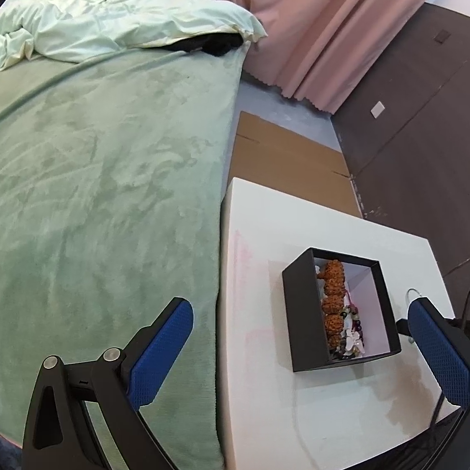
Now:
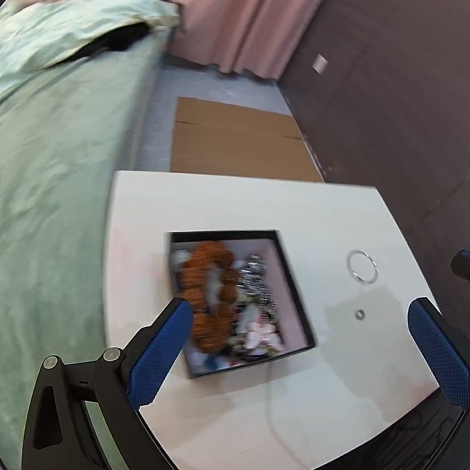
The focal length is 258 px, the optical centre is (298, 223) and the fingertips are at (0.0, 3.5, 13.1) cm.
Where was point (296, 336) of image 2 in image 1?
[380, 344]
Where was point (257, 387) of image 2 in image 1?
[341, 384]
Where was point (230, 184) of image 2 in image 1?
[328, 214]
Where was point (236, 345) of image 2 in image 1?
[339, 346]
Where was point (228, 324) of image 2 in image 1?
[338, 328]
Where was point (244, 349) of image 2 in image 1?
[342, 350]
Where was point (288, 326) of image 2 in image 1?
[372, 336]
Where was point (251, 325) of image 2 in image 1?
[347, 331]
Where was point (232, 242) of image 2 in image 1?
[346, 264]
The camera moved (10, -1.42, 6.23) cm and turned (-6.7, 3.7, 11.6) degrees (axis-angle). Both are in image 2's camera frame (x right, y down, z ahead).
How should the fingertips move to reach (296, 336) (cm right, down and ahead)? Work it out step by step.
In image 1: (380, 344)
Lens distortion: too large to triangulate
Depth ≈ 21.4 cm
Right of the camera ≈ -0.2 cm
Down from the camera ≈ 10.0 cm
From the fingertips = (right, down, depth) − fingertips = (-0.2, 10.0, 21.4) − (0.0, 3.5, 13.1) = (-0.2, 6.5, 8.3) cm
Between the fingers? no
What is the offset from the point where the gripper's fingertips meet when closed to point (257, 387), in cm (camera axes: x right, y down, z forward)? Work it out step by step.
In image 1: (341, 384)
Lens distortion: too large to triangulate
Depth ≈ 19.8 cm
Right of the camera ≈ -3.7 cm
Down from the camera ≈ 14.8 cm
From the fingertips = (right, down, depth) − fingertips = (-3.7, 14.8, 19.8) − (0.0, 3.5, 13.1) = (-3.7, 11.3, 6.7) cm
Between the fingers? no
